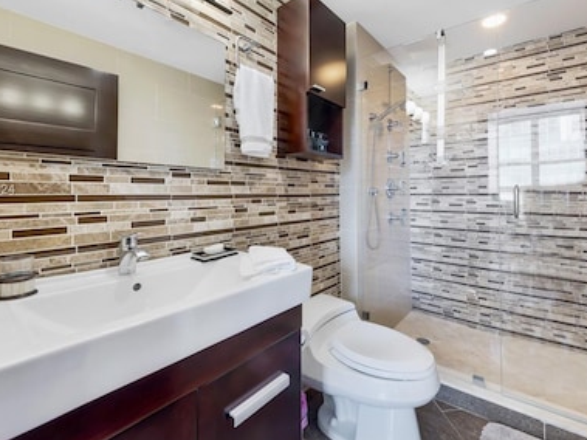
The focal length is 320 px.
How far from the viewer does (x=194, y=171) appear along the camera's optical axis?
4.14ft

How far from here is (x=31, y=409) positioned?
535mm

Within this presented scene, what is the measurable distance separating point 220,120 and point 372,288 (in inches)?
59.4

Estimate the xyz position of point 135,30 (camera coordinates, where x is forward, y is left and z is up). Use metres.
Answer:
(1.06, 0.53, 0.65)

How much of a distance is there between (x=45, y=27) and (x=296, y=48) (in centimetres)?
101

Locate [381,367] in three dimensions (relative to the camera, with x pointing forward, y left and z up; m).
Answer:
(1.25, -0.35, -0.55)

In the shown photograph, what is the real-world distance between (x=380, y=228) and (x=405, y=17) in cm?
140

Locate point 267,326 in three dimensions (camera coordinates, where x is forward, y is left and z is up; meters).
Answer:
(0.92, 0.07, -0.28)

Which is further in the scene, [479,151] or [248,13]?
[479,151]

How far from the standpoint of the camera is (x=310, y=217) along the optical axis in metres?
1.85

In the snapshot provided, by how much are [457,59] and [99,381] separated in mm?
2681

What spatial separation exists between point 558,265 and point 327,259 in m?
1.56

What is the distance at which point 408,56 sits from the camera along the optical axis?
2218 millimetres

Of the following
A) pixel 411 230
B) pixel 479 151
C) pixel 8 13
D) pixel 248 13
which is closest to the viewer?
pixel 8 13

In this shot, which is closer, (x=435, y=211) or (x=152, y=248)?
(x=152, y=248)

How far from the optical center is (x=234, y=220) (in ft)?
4.70

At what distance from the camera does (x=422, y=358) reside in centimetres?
131

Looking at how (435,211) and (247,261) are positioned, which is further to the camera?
(435,211)

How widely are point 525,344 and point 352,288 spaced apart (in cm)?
124

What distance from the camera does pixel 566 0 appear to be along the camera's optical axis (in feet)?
5.23

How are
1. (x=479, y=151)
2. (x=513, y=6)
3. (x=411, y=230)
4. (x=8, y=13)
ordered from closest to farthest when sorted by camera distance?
(x=8, y=13), (x=513, y=6), (x=479, y=151), (x=411, y=230)

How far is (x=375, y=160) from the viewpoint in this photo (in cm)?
218

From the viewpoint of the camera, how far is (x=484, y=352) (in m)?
2.04
